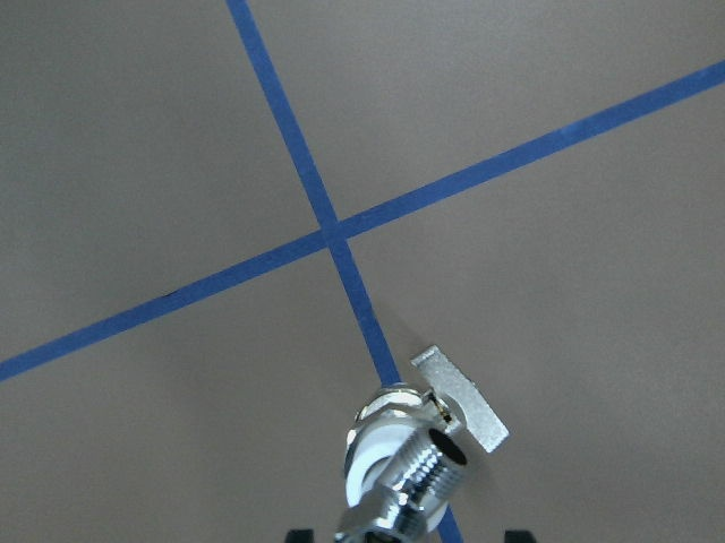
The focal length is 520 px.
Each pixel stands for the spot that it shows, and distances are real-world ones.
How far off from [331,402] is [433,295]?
76 mm

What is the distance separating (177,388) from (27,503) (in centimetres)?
11.3

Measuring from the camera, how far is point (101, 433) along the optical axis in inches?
11.31

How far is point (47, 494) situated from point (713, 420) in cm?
35.1

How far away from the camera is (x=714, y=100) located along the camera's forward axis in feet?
0.816

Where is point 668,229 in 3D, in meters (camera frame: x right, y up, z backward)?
(0.147, 0.019, -0.251)

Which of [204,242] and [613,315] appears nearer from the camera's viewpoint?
[613,315]

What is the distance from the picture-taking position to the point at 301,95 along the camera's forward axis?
274 millimetres

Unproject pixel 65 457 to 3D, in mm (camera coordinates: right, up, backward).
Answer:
(-166, -105, -290)

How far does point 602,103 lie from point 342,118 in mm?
128

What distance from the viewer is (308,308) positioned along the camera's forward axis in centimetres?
27.3

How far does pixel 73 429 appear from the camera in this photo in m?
0.289

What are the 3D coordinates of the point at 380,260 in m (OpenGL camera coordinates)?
(0.009, 0.004, -0.268)

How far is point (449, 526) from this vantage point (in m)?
0.263

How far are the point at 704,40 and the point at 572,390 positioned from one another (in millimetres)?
181

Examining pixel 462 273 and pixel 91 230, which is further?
pixel 91 230

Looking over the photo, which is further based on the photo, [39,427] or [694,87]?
[39,427]

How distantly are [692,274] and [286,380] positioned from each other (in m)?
0.207

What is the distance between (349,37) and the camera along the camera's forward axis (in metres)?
0.271

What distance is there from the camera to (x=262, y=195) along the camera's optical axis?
276mm

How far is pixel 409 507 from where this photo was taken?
0.149 meters
